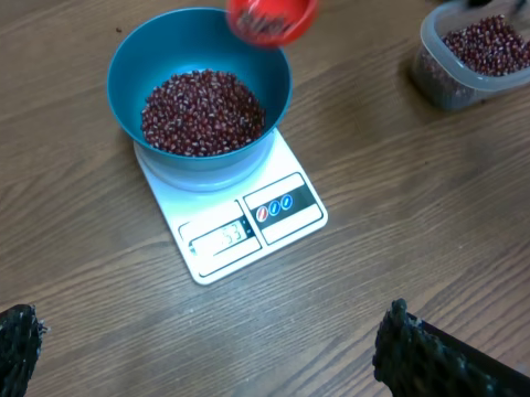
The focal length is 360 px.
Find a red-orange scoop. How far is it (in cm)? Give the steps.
Pixel: (271, 18)
Endpoints: (229, 24), (310, 24)
Apparent size = 310 - 229 = 81 px
True size ≈ 5.9 cm
Distance from the camera = focal length * true size / apparent size = 360 * 5.9 / 81 = 26.2 cm
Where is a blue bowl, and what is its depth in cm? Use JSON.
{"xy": [125, 73], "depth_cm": 34.6}
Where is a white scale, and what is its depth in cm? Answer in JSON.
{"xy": [235, 226], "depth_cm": 36.1}
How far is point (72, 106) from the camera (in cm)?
43.6
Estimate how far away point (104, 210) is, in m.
0.39
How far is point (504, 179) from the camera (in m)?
0.40
